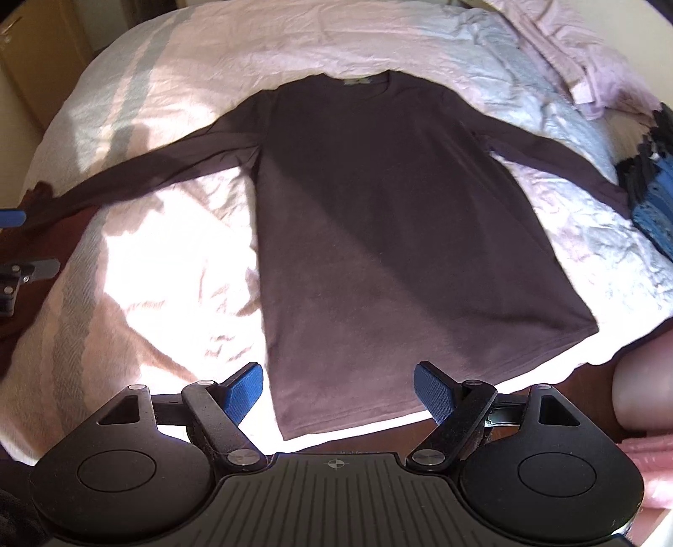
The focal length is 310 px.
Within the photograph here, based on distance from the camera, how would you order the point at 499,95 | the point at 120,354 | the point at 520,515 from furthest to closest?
the point at 499,95 > the point at 120,354 > the point at 520,515

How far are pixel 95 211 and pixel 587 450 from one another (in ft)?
2.14

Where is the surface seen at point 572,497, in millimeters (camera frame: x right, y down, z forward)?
(43, 38, 37)

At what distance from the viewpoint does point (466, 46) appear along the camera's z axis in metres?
0.75

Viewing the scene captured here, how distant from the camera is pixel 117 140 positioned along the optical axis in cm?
50.2

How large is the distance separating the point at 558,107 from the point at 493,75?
0.731 ft

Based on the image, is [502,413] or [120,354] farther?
[120,354]

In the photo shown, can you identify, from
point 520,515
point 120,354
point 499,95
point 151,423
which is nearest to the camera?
point 520,515

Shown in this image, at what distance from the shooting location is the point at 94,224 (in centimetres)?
41.9

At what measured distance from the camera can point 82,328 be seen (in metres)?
0.35

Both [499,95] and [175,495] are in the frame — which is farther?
[499,95]

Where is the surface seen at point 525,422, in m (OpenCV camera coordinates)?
(0.047, 0.033, 0.065)

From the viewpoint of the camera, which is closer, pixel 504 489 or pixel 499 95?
pixel 504 489

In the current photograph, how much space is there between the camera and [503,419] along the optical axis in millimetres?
78

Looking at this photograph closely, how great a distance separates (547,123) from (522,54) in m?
0.44

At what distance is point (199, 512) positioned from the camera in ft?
0.13

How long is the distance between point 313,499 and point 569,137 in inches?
37.77

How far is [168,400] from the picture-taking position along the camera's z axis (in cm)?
8.1

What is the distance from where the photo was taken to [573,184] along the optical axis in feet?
1.71

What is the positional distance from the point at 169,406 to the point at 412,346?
28.8cm

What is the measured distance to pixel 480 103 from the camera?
620 millimetres

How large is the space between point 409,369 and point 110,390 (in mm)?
386

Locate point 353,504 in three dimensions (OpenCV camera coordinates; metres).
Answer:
(0.002, 0.036, 0.045)
